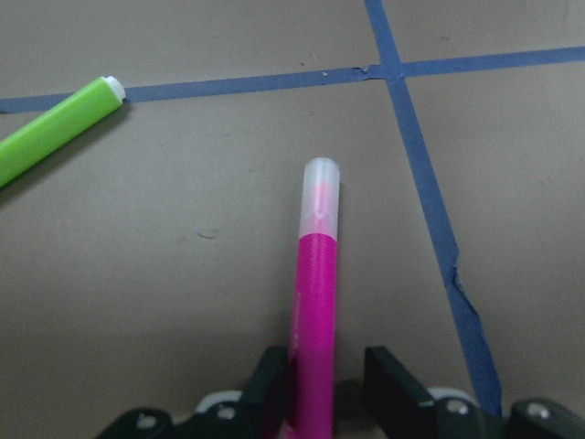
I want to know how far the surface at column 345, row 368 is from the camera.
154 mm

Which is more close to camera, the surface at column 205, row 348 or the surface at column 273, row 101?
the surface at column 205, row 348

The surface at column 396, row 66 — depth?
220 mm

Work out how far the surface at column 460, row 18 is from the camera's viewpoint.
235 mm

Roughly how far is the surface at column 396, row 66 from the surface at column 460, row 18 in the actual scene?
53 mm

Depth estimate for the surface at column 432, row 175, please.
190 mm

